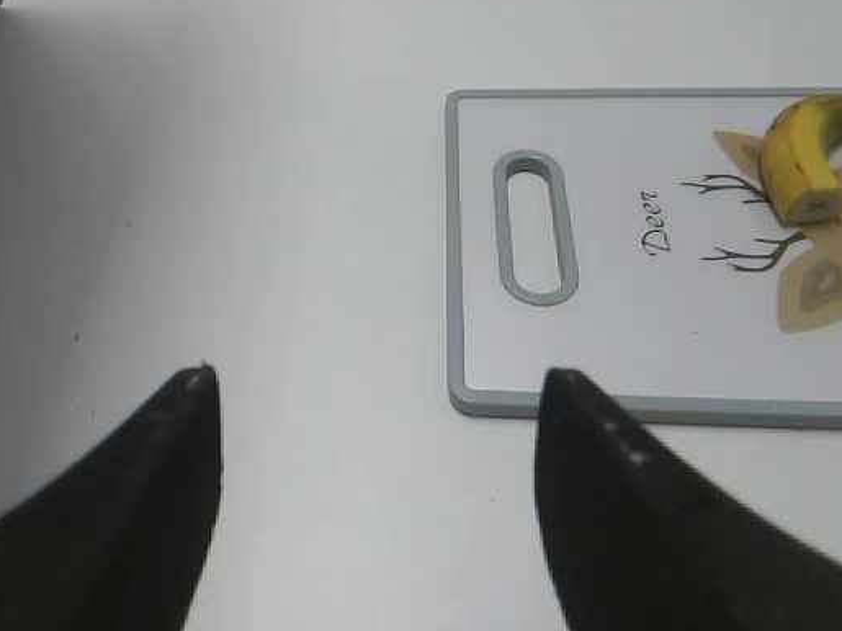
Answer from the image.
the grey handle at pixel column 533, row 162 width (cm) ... 3.9
